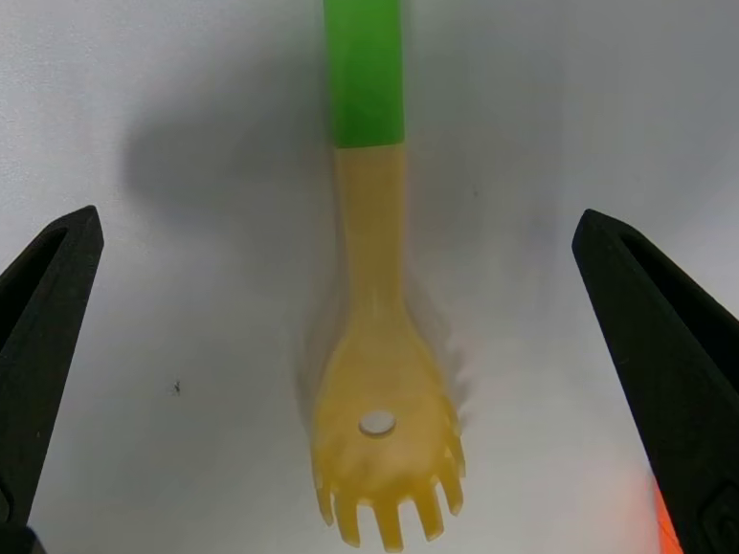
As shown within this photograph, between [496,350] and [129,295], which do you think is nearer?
[129,295]

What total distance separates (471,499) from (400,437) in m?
0.04

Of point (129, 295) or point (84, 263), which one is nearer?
point (84, 263)

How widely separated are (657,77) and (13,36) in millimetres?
140

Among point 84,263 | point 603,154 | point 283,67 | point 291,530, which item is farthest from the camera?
point 291,530

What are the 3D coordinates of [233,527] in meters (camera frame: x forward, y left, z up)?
(0.179, 0.040, -0.073)

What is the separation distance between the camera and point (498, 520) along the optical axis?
0.19 meters

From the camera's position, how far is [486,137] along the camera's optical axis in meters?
0.14

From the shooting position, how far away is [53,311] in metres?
0.09

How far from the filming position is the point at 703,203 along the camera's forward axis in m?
0.16

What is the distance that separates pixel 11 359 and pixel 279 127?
7.9 centimetres

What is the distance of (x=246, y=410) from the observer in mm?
164

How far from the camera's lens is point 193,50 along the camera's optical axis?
0.415 ft

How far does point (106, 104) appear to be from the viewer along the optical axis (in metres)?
0.13

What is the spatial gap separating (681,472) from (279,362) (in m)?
0.09

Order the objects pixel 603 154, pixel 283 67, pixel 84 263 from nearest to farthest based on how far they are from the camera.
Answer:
pixel 84 263 < pixel 283 67 < pixel 603 154

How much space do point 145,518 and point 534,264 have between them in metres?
0.13

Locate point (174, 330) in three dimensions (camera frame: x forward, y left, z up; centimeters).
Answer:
(15.1, 4.9, -1.4)

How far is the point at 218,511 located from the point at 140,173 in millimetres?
100

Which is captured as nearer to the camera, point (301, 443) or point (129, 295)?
point (129, 295)

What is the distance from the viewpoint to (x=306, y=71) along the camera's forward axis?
0.433 feet

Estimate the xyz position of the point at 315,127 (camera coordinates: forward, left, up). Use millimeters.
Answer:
(137, 12, 33)

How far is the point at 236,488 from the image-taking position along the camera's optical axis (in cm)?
17.4
